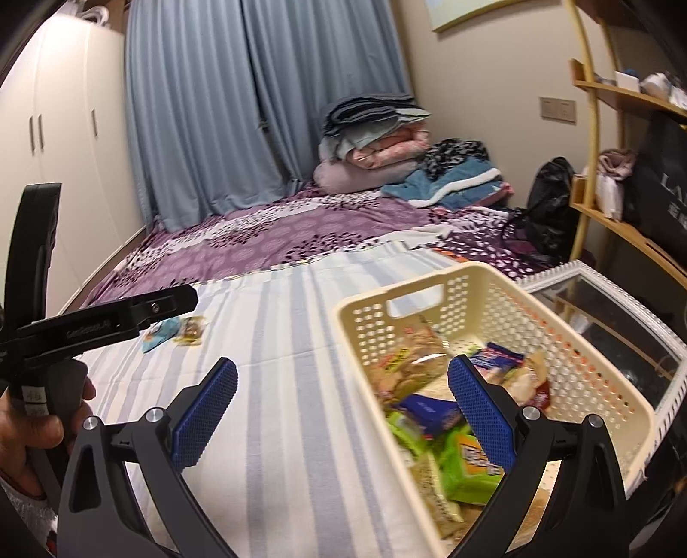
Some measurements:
Could you tell me how far apart point (373, 104) and the green packet located at (468, 468) really are?
That's roughly 138.7 cm.
Which object, the green packet located at (468, 468) or the dark blue packet located at (425, 413), has more distance to the camera?
The dark blue packet is more distant.
Under 10 cm from the camera, the basket located at (429, 279)? True or false?
false
Tell me whether point (180, 208) is closer to the camera than point (527, 295). True or false?
false
From where the camera stands, is point (432, 271) or point (164, 122) closer?
Closer: point (432, 271)
